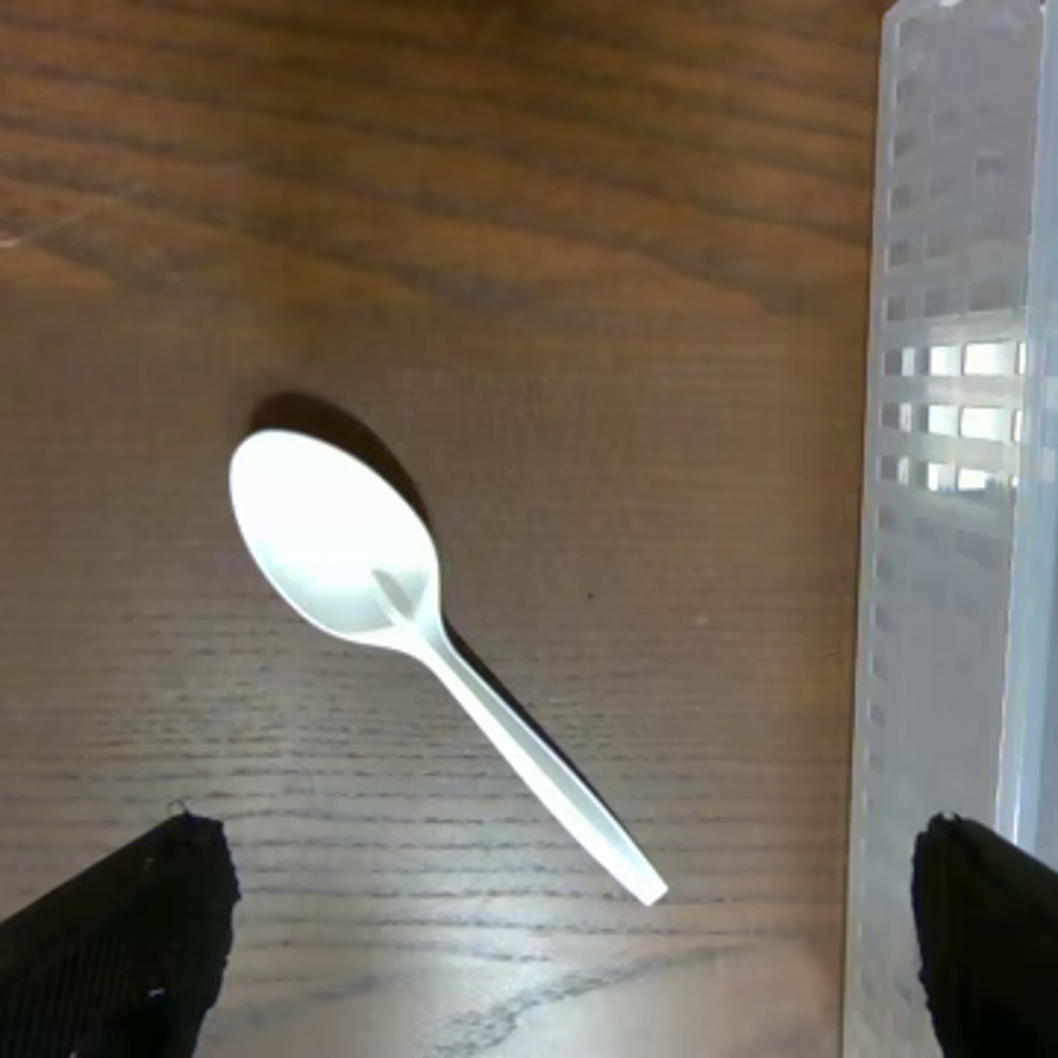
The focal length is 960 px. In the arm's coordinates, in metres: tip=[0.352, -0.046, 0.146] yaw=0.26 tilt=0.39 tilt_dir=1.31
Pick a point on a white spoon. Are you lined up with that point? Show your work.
White spoon: at (386, 601)
Where the gripper would land: (438, 591)
Error right in the image ~ -0.013 m
Error up in the image ~ -0.002 m
Image right, in the arm's axes = (cos(yaw), sin(yaw)) = (cos(0.26), sin(0.26)) = (0.966, 0.257)
Image up, in the arm's axes = (-sin(yaw), cos(yaw)) = (-0.257, 0.966)
Move = error right * image right + error up * image up = -0.013 * (0.966, 0.257) + (-0.002) * (-0.257, 0.966) = (-0.012, -0.005) m
Target = tip + move = (0.352, -0.046) + (-0.012, -0.005) = (0.340, -0.051) m
Distance to move = sqrt((-0.012)**2 + (-0.005)**2) = 0.013 m
Lined up (within 0.02 m)? 0.013 < 0.02, so yes
